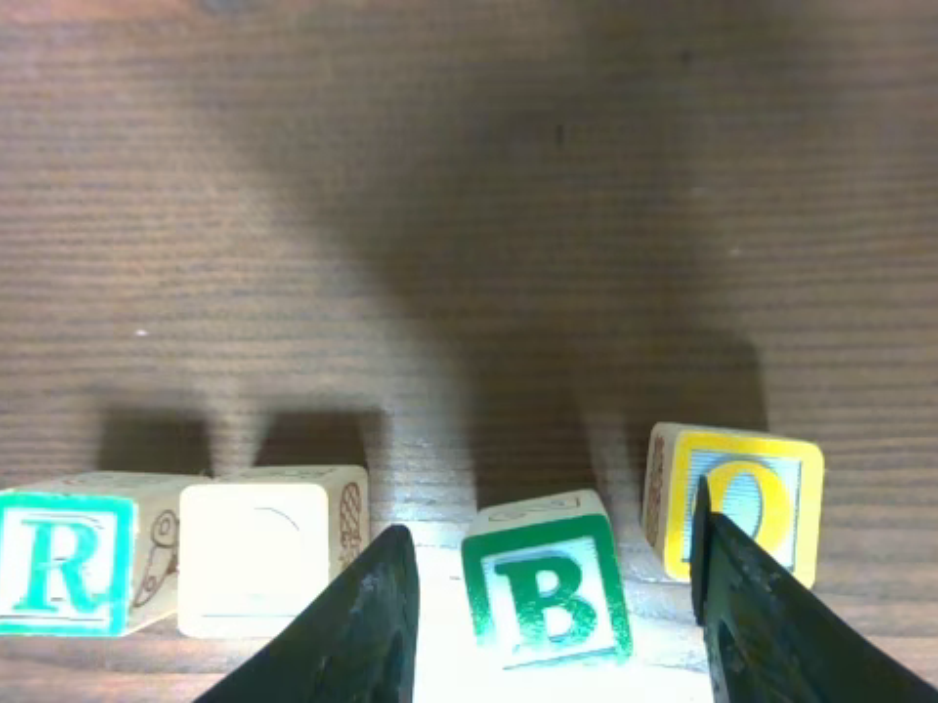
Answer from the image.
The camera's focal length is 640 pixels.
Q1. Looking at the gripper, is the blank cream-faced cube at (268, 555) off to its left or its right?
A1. Left.

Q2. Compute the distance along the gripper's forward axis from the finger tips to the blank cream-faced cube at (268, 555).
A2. 0.025 meters.

